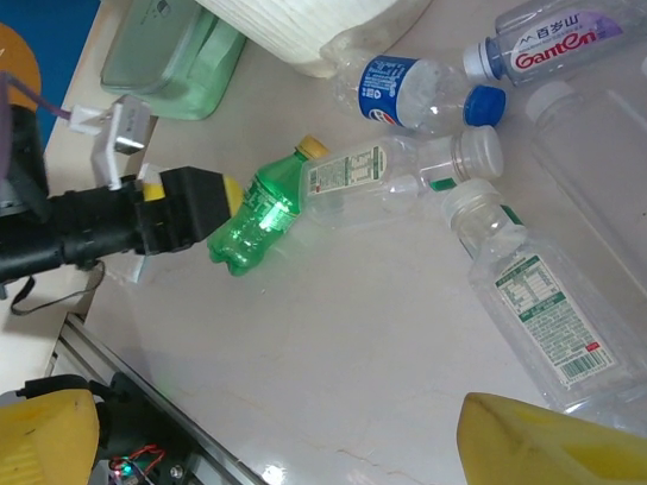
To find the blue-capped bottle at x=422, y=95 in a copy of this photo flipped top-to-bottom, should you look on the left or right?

right

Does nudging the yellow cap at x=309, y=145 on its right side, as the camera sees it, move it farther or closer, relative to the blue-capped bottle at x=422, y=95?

farther

